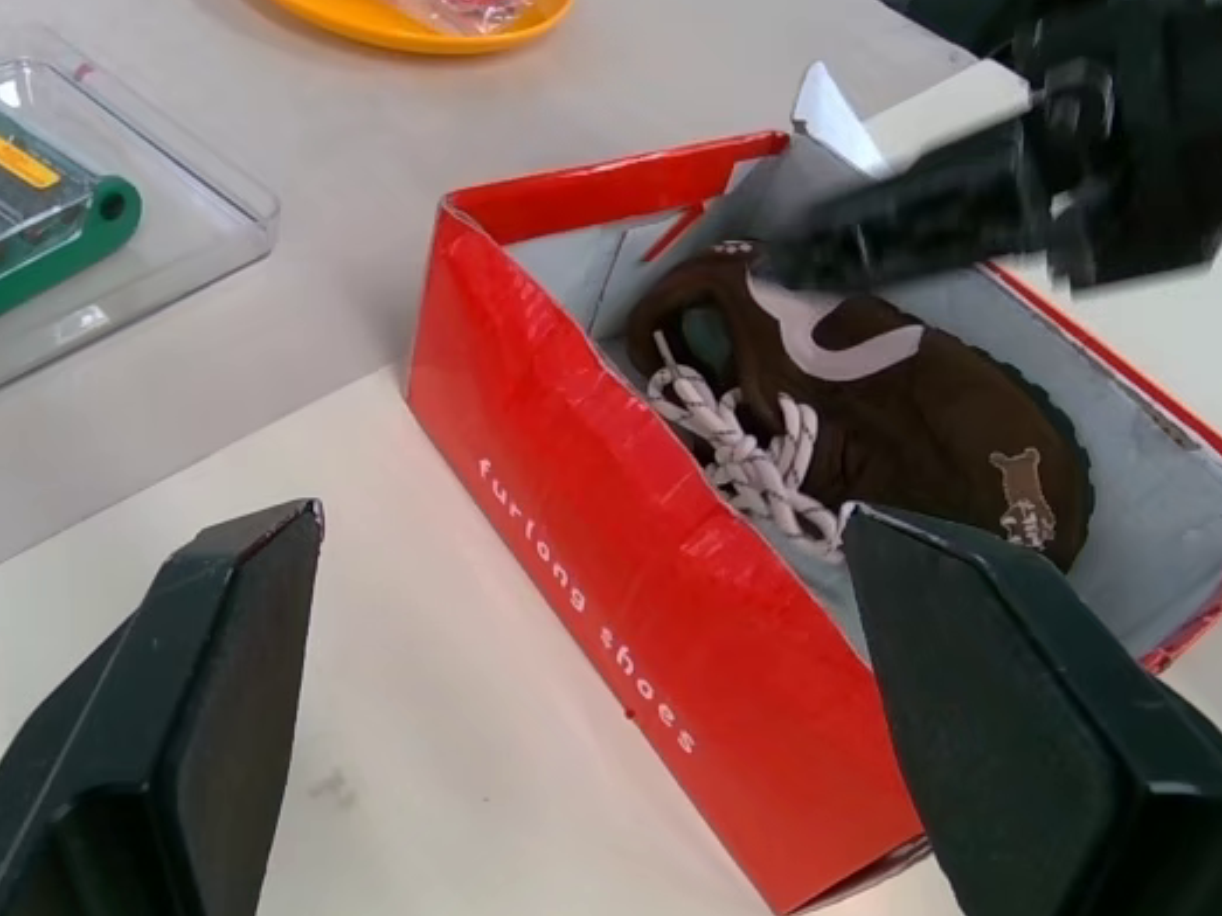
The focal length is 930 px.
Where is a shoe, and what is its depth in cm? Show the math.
Location: (818, 403)
Opposite edges: (631, 313), (1081, 546)
Span in the image = √((1081 - 631)² + (546 - 313)²) = 507 px
Real span ≈ 15.2 cm
Depth = focal length · real span / span in the image = 930 · 15.2 / 507 = 27.9 cm
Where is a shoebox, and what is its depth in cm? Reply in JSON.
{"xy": [725, 639], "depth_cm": 21.1}
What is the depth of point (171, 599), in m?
0.074
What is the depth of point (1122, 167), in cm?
18.5
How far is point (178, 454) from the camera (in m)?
0.281
